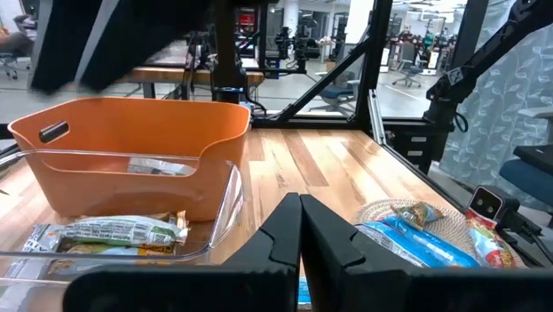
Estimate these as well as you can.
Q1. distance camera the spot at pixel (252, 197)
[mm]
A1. ~440 millimetres

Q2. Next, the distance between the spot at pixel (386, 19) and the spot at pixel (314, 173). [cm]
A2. ~48.8 centimetres

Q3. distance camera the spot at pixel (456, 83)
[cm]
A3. ~80.8 centimetres

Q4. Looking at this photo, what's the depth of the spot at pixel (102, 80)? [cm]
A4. ~15.4 centimetres

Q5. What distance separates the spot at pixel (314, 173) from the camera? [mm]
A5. ~530 millimetres

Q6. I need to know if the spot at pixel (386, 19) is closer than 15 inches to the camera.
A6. no

